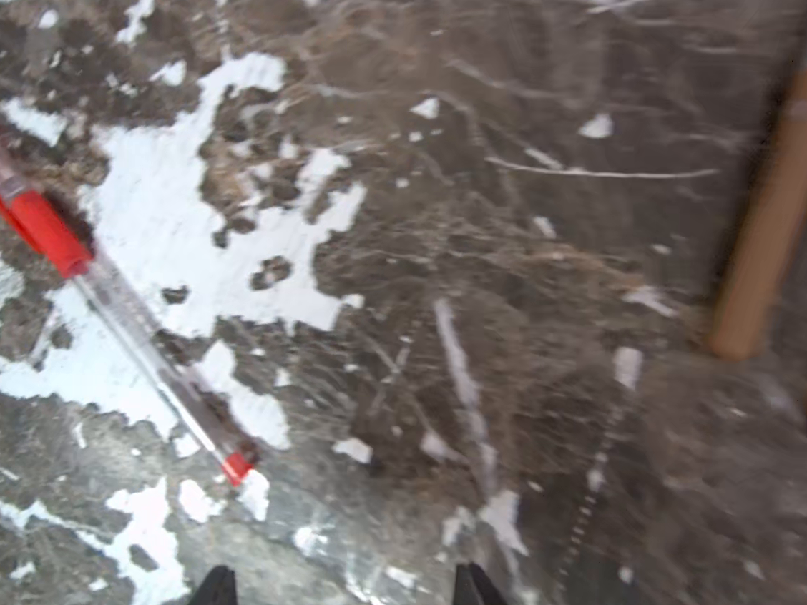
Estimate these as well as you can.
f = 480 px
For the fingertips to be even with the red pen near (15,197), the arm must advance 3.5in.
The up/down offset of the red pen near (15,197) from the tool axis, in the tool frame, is 1.5in up.
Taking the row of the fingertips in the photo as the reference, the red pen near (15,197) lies above it.
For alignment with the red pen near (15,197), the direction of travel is left.
